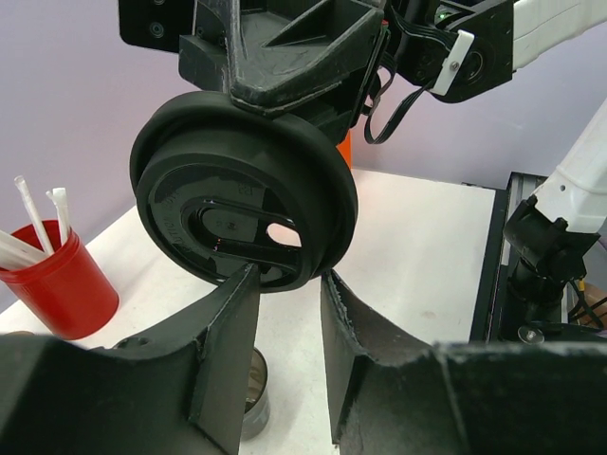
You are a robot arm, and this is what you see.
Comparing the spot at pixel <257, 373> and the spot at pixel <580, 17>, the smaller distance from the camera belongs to the spot at pixel <580, 17>.
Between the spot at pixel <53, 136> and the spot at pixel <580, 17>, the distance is 72.4 centimetres.
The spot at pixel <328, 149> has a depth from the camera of 12.3 centimetres.
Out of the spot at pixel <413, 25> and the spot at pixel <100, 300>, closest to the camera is the spot at pixel <413, 25>.
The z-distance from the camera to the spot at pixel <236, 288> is 11.4 centimetres.
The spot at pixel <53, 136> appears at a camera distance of 63.2 centimetres.
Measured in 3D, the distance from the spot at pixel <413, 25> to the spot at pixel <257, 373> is 36.5 centimetres.
